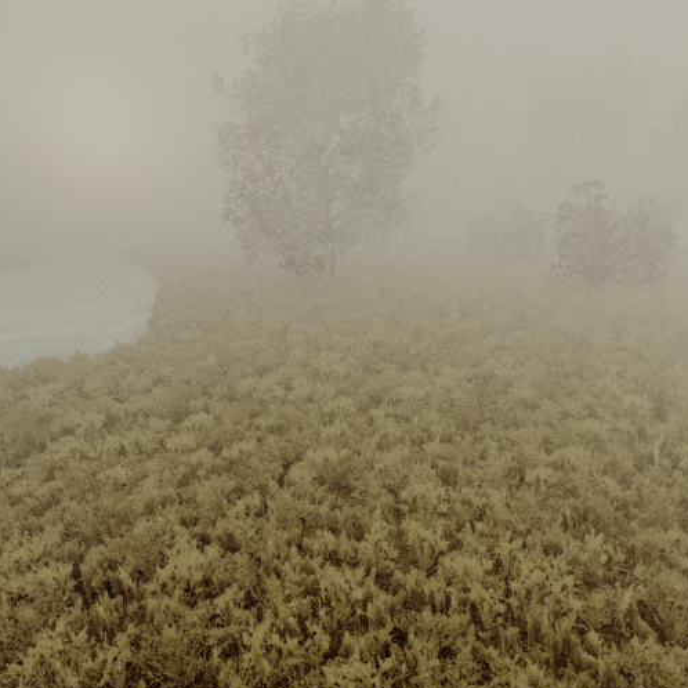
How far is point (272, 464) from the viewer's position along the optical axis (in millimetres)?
7139

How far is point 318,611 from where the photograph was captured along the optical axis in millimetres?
5046

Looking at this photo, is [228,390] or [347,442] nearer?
[347,442]

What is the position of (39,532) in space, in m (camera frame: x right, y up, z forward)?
(-4.05, -2.51, 5.96)

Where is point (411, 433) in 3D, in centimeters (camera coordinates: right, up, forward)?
(123, -162, 801)

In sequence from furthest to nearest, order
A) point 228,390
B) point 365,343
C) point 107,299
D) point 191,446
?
point 107,299, point 365,343, point 228,390, point 191,446

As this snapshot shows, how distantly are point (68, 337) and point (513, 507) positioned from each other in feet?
58.5

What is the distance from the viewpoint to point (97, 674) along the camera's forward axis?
168 inches

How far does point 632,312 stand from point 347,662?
595 inches

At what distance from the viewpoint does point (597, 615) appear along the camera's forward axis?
14.9ft

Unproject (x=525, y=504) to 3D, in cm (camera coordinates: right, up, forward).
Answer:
(239, -212, 578)

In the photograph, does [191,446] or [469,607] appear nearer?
[469,607]

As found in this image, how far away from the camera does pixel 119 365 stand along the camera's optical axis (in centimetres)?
1178

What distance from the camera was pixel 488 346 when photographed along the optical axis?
1263 centimetres

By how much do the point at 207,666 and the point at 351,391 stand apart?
6284mm

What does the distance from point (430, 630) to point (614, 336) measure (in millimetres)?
11232

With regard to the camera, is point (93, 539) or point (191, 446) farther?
point (191, 446)

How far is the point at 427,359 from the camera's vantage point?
12097mm

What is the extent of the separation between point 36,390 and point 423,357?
977 cm

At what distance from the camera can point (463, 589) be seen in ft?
16.4

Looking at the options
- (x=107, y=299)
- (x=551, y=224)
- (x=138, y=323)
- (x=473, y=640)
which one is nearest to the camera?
(x=473, y=640)

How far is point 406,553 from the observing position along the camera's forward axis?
5.81 metres
